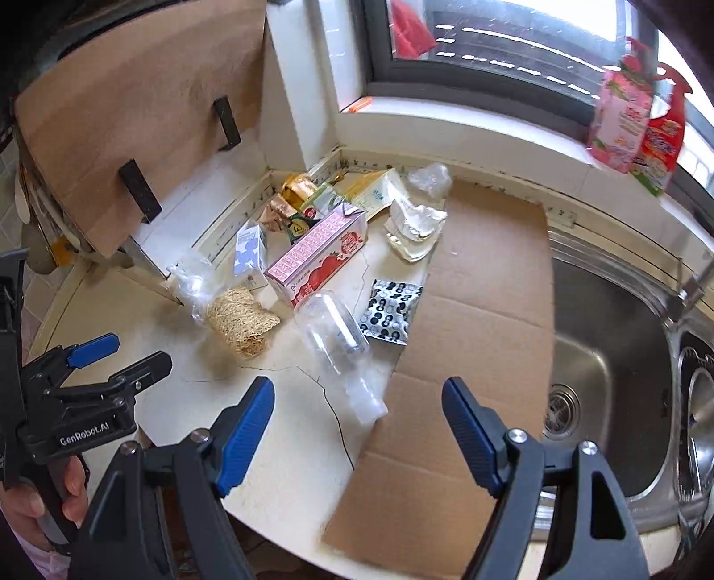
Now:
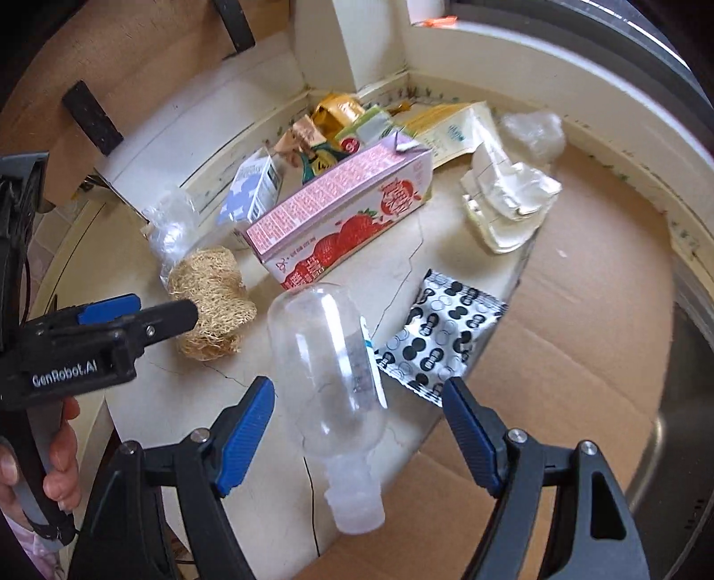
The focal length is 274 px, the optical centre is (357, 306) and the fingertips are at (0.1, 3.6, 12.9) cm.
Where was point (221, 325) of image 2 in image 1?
[261, 328]
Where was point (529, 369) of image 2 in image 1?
[446, 317]
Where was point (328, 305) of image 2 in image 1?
[328, 301]
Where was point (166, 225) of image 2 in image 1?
[189, 277]
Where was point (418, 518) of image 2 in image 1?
[408, 409]
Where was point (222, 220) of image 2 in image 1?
[238, 270]
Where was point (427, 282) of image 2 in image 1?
[375, 286]
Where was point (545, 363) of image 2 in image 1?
[458, 313]
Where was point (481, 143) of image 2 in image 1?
[394, 199]
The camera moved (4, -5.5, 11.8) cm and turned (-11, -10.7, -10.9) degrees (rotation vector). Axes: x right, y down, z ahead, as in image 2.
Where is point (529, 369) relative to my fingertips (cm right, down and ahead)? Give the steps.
In image 1: (446, 317)
Lens distortion: too large to triangulate
Depth by eye ≈ 13.5 cm
Right of the camera ≈ 10.1 cm
Down from the camera ≈ 3.7 cm
From the fingertips = (right, down, depth) − fingertips = (10.1, 3.7, 13.5) − (0.1, 3.6, 12.9) = (10.0, 0.1, 0.6) cm
If I closed now, would that point be between the fingertips? no
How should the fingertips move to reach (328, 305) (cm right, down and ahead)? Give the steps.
In image 1: (328, 301)
Lens distortion: small
Without the rotation = (328, 301) rotated by (11, 10.7, 10.9) degrees = (386, 247)
Parallax in x = 386 − 328 = 58 px
Pixels from centre = 386 − 357 = 29 px
Depth = (focal length × move right − pixels from centre × move ahead) ÷ parallax = (274 × 4 − 29 × 11.8) ÷ 58 = (1096 − 342.2) ÷ 58 = 753.8 ÷ 58 = 13.0 cm
Right of the camera = (x − centre x) × depth ÷ focal length = (328 − 357) × 13.0 ÷ 274 = -1.4 cm
Down from the camera = (y − centre y) × depth ÷ focal length = (305 − 306) × 13.0 ÷ 274 = 0.0 cm
From the fingertips = (right, down, depth) − fingertips = (-1.4, 0.0, 13.0) − (0.1, 3.6, 12.9) = (-1.5, -3.6, 0.1) cm
If I closed now, would that point be between the fingertips? no
